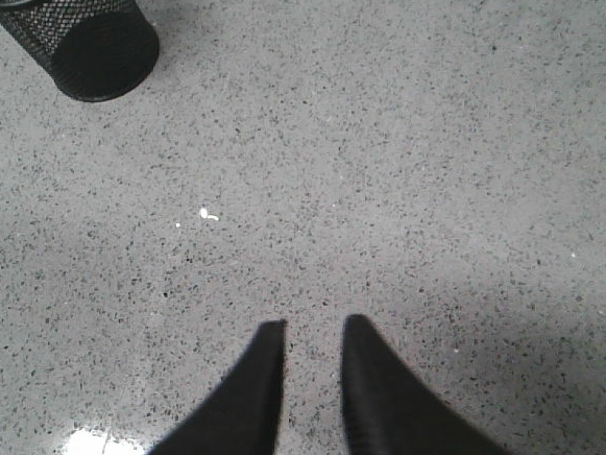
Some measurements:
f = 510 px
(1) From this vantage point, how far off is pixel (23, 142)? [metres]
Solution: 0.369 metres
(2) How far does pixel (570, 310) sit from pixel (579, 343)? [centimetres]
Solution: 1.8 centimetres
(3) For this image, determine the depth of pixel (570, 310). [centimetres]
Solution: 27.6 centimetres
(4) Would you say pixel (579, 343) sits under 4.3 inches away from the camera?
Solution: no
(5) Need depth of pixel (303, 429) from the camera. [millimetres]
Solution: 274 millimetres
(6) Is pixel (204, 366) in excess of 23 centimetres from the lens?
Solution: yes
